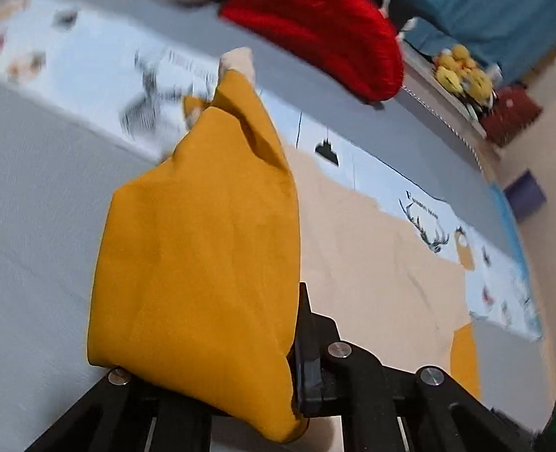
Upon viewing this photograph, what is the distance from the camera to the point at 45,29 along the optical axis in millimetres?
361

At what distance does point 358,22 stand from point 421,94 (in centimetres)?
77.8

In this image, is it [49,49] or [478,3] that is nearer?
[49,49]

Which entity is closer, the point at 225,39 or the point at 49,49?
the point at 49,49

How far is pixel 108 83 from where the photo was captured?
1.271 feet

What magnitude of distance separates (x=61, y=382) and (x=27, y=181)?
0.224 meters

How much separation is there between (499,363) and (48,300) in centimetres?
87.8

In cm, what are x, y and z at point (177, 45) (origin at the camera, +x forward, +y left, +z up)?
(52.9, 21.1, 37.7)

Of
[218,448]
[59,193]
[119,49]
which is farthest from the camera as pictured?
[119,49]

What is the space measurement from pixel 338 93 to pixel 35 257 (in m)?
0.791

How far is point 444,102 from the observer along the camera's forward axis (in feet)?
4.034

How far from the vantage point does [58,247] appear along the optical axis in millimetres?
254

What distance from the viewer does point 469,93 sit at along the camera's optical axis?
1230 mm

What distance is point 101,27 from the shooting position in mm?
441

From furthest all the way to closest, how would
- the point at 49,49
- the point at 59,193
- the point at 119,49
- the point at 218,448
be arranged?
the point at 119,49
the point at 49,49
the point at 59,193
the point at 218,448

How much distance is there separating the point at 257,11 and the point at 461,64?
1.162 metres

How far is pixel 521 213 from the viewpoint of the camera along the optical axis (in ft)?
4.082

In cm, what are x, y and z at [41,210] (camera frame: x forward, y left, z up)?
(25.7, 25.9, 1.3)

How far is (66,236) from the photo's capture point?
264 millimetres

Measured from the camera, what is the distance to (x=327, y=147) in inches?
23.49

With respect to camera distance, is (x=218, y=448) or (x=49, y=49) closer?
(x=218, y=448)

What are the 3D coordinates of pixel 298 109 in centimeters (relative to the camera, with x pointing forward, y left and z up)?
(61.8, -4.5, 25.0)

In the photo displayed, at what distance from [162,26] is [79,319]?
0.623 m
